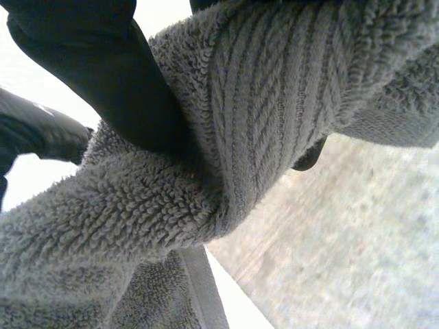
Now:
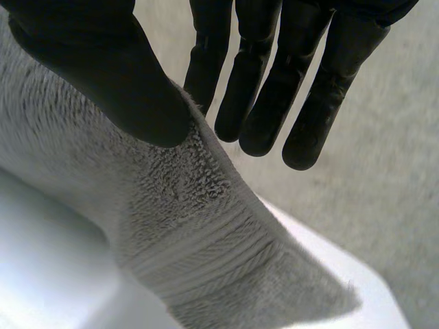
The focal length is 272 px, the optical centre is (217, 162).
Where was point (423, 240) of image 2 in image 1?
out of view
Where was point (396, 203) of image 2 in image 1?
out of view
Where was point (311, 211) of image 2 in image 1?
out of view
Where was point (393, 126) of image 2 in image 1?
out of view
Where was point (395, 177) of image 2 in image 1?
out of view
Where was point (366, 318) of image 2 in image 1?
out of view
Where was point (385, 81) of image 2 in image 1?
out of view
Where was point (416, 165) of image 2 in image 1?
out of view
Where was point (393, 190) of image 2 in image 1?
out of view
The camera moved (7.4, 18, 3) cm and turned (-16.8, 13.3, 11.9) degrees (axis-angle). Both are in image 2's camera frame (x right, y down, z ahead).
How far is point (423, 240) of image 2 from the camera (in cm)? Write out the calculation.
Match in image 1: out of view, so can't triangulate
Estimated depth: about 59.5 cm
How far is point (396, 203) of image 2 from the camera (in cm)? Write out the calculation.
Match in image 1: out of view, so can't triangulate
Estimated depth: about 59.8 cm
